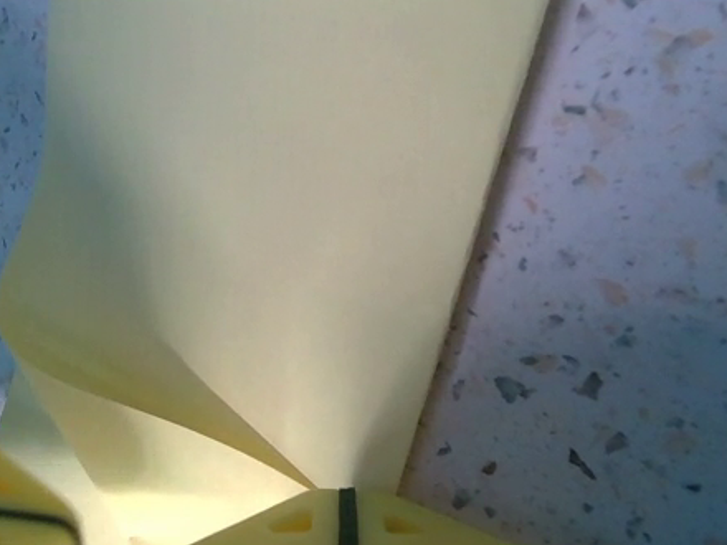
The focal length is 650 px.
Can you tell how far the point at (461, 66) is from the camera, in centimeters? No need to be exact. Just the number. 8
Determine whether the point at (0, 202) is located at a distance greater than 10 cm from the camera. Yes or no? Yes
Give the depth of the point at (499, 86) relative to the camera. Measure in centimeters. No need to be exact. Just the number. 8
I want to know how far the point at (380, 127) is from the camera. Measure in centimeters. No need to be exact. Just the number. 9
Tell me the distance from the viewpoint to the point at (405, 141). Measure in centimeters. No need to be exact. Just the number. 8
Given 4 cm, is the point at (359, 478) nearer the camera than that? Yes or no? No
